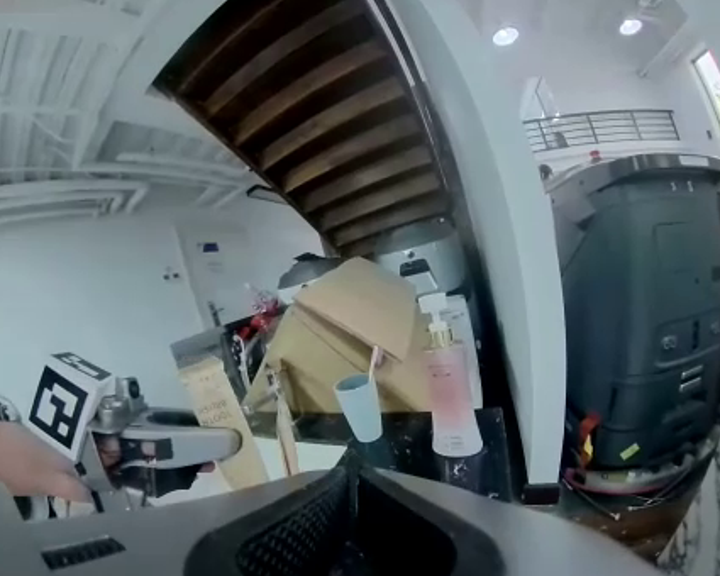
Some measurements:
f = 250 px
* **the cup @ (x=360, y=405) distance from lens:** 428 mm
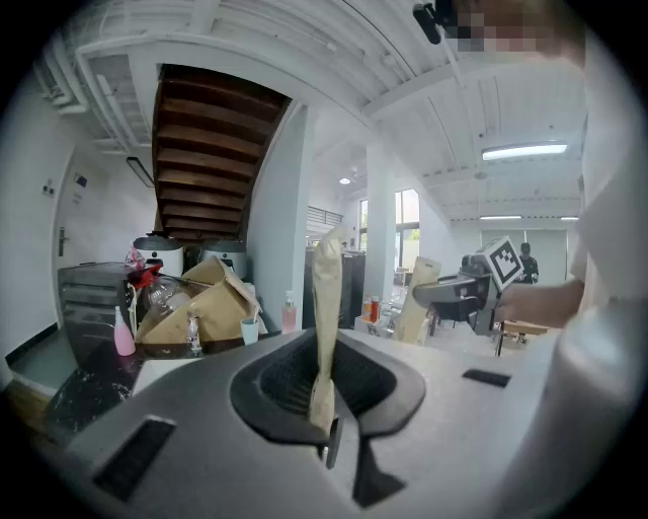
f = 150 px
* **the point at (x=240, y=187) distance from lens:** 1820 mm
